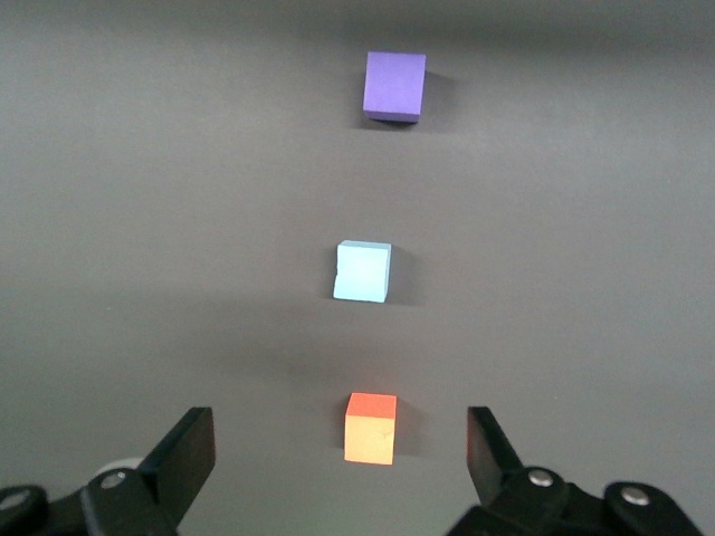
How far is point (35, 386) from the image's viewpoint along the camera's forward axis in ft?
2.103

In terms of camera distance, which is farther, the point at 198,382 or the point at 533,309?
the point at 198,382

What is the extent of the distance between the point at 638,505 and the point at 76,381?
2.394ft

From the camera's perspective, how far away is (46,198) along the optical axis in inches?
22.97

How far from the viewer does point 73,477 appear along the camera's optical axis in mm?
664

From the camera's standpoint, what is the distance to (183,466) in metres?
0.129

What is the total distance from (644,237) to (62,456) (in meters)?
0.872

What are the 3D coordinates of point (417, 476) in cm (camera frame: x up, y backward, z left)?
(-28.7, -59.8, -7.9)

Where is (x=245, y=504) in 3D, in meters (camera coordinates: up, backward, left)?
(-0.349, -0.638, 0.172)

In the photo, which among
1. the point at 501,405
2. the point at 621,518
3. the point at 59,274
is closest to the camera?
the point at 621,518

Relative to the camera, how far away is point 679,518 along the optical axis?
9.0 centimetres

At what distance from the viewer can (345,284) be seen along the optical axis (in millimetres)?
494

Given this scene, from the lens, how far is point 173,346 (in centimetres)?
60.3

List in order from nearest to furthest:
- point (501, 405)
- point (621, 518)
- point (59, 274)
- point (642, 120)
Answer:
point (621, 518)
point (642, 120)
point (501, 405)
point (59, 274)

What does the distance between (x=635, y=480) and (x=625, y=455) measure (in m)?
0.039

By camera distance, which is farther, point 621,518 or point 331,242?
point 331,242

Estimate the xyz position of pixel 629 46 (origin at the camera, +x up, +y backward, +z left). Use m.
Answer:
(0.247, -0.473, -0.297)

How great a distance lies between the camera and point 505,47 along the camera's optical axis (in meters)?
0.487

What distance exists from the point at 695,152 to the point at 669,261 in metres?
0.126

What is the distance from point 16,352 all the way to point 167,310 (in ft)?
0.835

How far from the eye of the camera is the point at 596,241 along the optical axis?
1.686 feet

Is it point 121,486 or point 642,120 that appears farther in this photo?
point 642,120

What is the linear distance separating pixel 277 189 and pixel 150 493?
1.523ft
